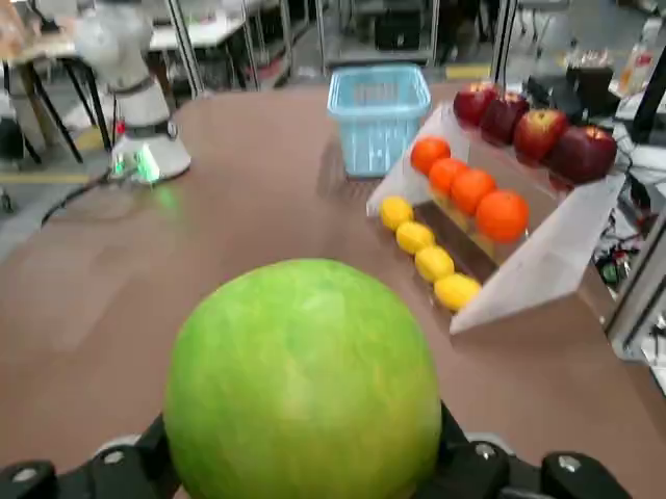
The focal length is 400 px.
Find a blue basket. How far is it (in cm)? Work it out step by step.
Position in the image: (376, 129)
Edges: (339, 123), (420, 118)
Apparent size = √((420 − 339)² + (123 − 118)²) = 81 px
Physical size ≈ 17.7 cm
Depth = focal length × physical size / apparent size = 400 × 17.7 / 81 = 87.4 cm
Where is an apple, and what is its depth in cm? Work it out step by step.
Position in the image: (539, 127)
Edges: (519, 120), (554, 146)
Apparent size = √((554 − 519)² + (146 − 120)²) = 44 px
Physical size ≈ 6.6 cm
Depth = focal length × physical size / apparent size = 400 × 6.6 / 44 = 60.0 cm
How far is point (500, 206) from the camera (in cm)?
59.6
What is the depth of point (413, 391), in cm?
10.1
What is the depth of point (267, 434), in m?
0.089
